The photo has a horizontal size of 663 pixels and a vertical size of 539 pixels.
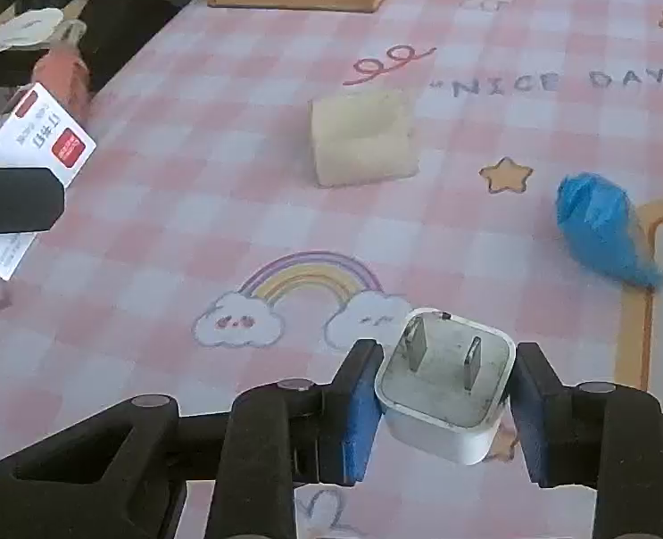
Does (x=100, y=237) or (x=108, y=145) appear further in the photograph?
(x=108, y=145)

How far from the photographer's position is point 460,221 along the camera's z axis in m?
0.31

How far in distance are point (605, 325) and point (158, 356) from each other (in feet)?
0.63

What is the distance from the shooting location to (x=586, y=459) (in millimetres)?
90

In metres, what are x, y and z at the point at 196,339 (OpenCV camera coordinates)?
(-0.060, 0.031, 0.293)

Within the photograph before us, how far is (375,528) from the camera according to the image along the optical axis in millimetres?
225

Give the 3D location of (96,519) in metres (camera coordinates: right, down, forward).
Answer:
(-0.025, 0.026, 0.064)

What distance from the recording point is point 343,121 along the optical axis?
0.33m

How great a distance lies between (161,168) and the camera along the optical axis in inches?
14.75

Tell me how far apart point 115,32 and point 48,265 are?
0.23 metres

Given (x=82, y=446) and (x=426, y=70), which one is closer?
(x=82, y=446)

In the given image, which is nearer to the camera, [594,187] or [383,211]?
[594,187]

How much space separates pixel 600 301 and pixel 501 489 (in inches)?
3.69

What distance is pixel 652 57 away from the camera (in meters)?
0.36

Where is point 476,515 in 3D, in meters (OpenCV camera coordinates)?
(0.048, 0.088, 0.221)

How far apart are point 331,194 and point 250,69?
14.0 centimetres

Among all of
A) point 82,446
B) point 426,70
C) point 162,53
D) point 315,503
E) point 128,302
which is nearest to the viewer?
point 82,446

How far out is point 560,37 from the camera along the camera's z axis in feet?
1.28

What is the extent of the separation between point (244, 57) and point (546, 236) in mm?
250

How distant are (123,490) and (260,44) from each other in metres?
0.41

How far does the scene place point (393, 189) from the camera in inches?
12.99

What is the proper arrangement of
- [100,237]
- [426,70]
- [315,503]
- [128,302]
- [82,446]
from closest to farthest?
[82,446], [315,503], [128,302], [100,237], [426,70]

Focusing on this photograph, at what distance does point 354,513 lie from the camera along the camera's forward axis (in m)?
0.23
